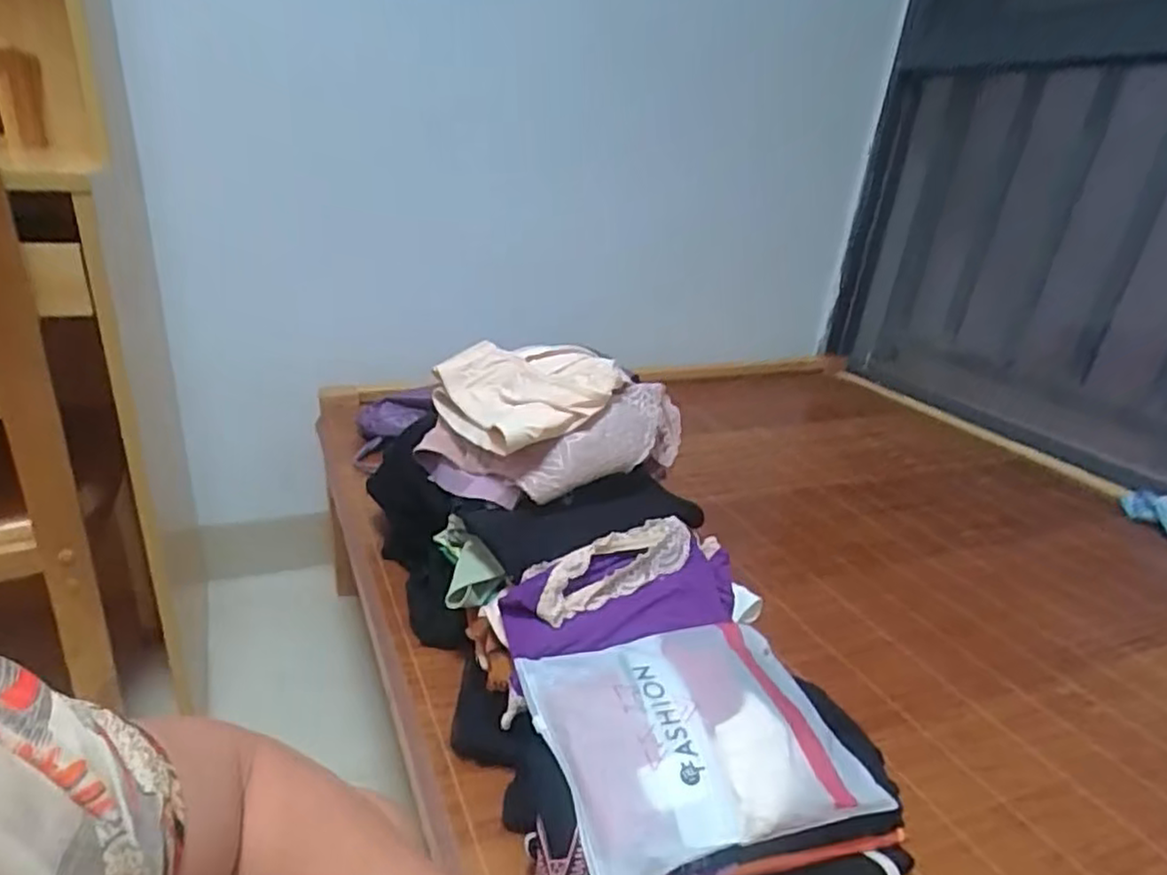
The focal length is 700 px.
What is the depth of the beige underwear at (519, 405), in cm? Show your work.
Edge pixels: (432, 371), (630, 379)
Actual size ~ 21.0 cm
Size in the image = sqrt((630 - 432)**2 + (379 - 371)**2) = 198 px
Depth = focal length * actual size / size in the image = 700 * 21.0 / 198 = 74.2 cm
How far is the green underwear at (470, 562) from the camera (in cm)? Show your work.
Edge pixels: (455, 514), (455, 609)
Actual size ~ 9.6 cm
Size in the image = 609 - 514 = 95 px
Depth = focal length * actual size / size in the image = 700 * 9.6 / 95 = 70.7 cm
